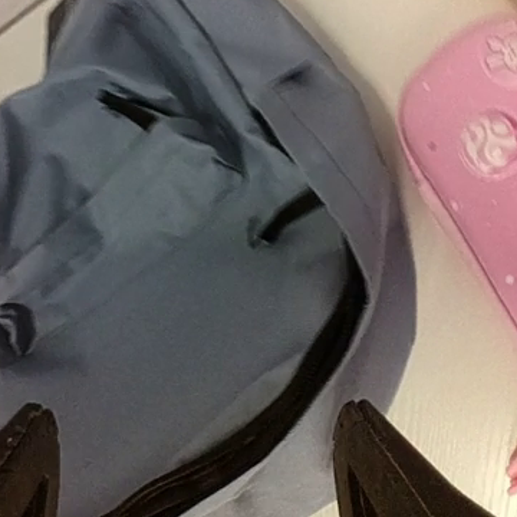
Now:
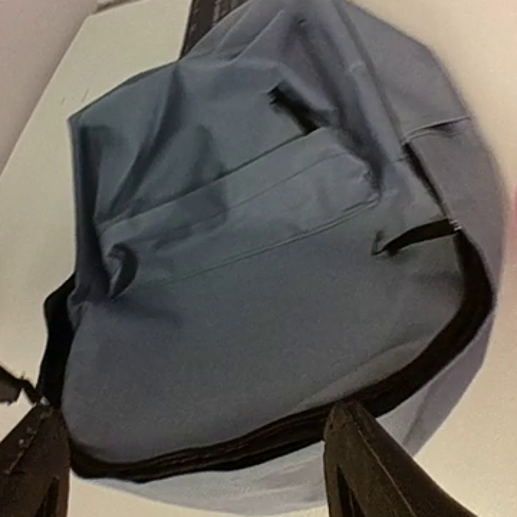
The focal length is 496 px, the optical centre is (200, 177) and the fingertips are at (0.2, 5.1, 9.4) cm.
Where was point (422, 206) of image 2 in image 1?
[287, 177]
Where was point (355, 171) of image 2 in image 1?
[204, 159]
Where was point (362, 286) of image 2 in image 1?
[248, 286]
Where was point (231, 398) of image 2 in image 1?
[145, 443]
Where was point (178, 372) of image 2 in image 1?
[95, 421]
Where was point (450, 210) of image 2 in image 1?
[312, 179]
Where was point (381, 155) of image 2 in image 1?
[234, 130]
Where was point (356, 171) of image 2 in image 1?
[206, 158]
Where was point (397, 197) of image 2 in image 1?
[261, 173]
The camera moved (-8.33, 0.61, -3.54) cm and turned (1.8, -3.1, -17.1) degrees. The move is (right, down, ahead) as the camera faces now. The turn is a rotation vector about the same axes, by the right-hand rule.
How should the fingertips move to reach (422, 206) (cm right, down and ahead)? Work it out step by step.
In image 1: (287, 177)
Lens distortion: too large to triangulate
Depth ~ 29.0 cm
Right of the camera ~ 14.0 cm
Down from the camera ~ 1.8 cm
From the fingertips = (right, down, depth) - fingertips = (14.0, 1.8, 29.0) - (0.2, 5.1, 9.4) = (13.8, -3.3, 19.6) cm
Between the fingers? no
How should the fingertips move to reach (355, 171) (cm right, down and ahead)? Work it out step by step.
In image 1: (204, 159)
Lens distortion: small
With the camera's turn undone = (204, 159) rotated by (-1.8, 3.1, 17.1) degrees = (233, 180)
Disparity in x = 233 - 355 = -122 px
Pixels from centre = 233 - 200 = 33 px
Depth = (focal length * move right - pixels from centre * move ahead) / disparity = (496 * (-8.33) - 33 * (-3.54)) / (-122) = (-4131.68 - (-116.82)) / (-122) = -4014.86 / (-122) = 32.9 cm
Right of the camera ~ 10.6 cm
Down from the camera ~ -0.4 cm
From the fingertips = (right, down, depth) - fingertips = (10.6, -0.4, 32.9) - (0.2, 5.1, 9.4) = (10.4, -5.5, 23.5) cm
Between the fingers? no
